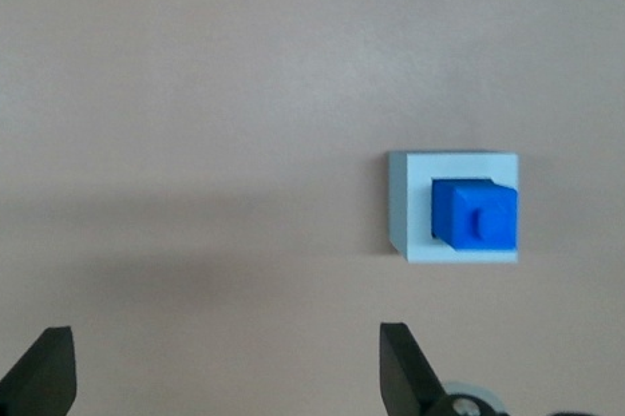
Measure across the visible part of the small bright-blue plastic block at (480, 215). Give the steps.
Real size ≈ 6.2 cm
Endpoints: (432, 215), (517, 215)
Size in pixels = 517 - 432 = 85 px
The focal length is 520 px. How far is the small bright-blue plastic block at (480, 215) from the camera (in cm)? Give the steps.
Distance = focal length × real size / size in pixels = 520 × 6.2 / 85 = 37.9 cm
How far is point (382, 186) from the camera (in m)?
0.509
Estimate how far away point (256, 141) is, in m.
0.510
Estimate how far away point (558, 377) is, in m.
0.510
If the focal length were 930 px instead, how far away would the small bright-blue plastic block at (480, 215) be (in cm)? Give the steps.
Distance = focal length × real size / size in pixels = 930 × 6.2 / 85 = 67.8 cm
